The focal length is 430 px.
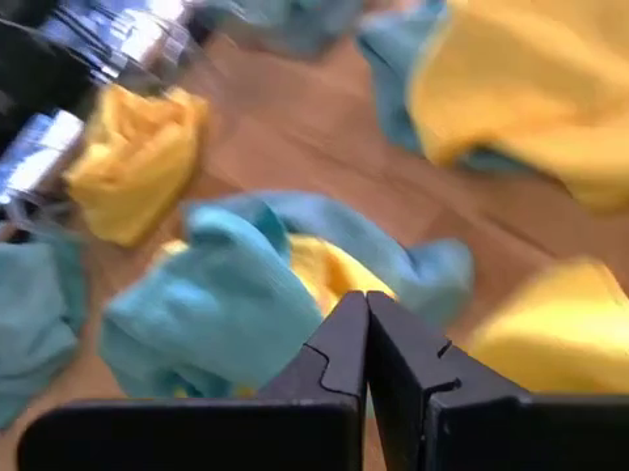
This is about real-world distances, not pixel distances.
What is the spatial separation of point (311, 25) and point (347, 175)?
184mm

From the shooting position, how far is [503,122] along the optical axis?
25.0 centimetres

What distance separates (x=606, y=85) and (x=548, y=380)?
16.6 centimetres

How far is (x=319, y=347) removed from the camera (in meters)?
0.074

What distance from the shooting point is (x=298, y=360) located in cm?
6.9

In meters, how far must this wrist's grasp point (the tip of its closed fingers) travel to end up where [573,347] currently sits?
0.114

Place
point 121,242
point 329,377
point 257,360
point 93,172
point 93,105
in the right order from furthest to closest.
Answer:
1. point 93,105
2. point 121,242
3. point 93,172
4. point 257,360
5. point 329,377

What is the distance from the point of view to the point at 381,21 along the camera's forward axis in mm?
315

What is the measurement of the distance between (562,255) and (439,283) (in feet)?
0.242

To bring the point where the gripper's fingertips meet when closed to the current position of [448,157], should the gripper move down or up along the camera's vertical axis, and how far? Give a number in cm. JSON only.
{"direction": "up", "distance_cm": 6.9}

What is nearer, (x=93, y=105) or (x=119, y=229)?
(x=119, y=229)

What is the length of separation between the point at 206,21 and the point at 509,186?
530 millimetres

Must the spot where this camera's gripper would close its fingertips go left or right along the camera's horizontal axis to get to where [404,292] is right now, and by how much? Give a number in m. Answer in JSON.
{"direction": "right", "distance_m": 0.038}

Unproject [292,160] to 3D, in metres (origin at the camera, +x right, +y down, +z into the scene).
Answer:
(-0.020, -0.071, 0.403)

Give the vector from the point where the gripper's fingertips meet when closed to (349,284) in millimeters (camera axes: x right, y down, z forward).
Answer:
(7, 11, 146)

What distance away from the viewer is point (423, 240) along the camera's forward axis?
0.961ft

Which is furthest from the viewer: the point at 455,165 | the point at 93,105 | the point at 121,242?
the point at 93,105

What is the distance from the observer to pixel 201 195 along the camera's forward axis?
461 mm

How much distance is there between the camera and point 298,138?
0.413 metres

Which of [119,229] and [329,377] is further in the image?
[119,229]

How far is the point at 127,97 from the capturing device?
486 millimetres

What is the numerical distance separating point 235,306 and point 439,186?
16.7 cm

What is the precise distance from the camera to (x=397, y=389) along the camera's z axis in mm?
74

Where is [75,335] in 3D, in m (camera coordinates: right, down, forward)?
(-0.260, 0.109, 0.469)

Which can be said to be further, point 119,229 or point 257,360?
point 119,229

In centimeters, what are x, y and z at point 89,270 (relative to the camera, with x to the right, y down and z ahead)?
(-27.0, 4.2, 51.9)

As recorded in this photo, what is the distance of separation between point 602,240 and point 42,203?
2.109 ft
